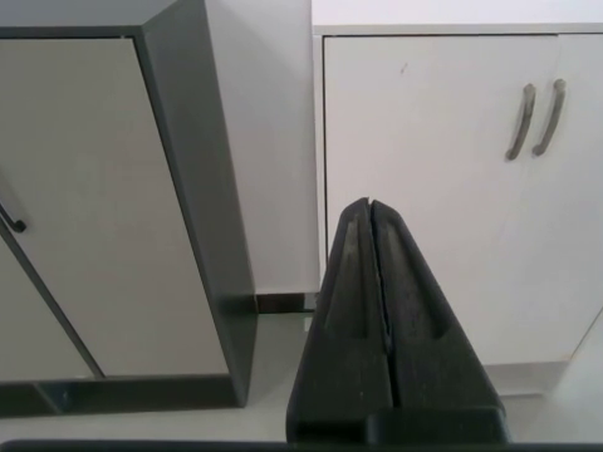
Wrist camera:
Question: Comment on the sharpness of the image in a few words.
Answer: Slightly soft, but mostly clear.

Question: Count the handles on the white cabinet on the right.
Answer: There are two handles on it.

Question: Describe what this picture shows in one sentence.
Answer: A closed black gripper points toward a pale wall and floor, with a dark-framed cabinet on the left and a white cabinet on the right.

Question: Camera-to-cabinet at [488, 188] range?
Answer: About 0.521 m

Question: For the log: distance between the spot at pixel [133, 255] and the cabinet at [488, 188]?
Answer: About 0.495 m

